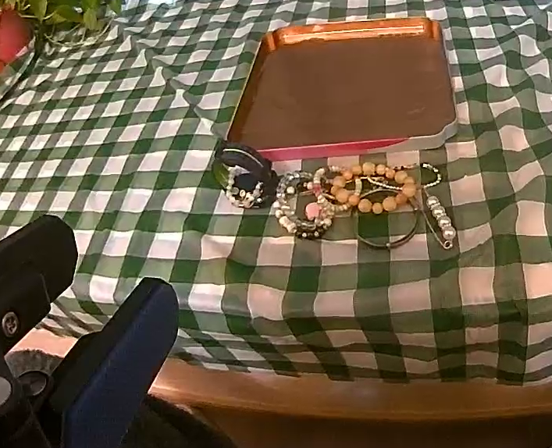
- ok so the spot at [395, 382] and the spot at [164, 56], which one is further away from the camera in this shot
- Probably the spot at [164, 56].
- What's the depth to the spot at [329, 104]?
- Roughly 54.9 cm.
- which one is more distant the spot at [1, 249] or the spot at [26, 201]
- The spot at [26, 201], by depth.
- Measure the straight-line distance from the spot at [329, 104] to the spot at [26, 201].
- I'd say 42.0 cm.
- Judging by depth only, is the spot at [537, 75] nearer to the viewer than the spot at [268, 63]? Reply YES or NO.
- YES
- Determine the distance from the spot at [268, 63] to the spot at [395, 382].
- 43.8 cm or so.
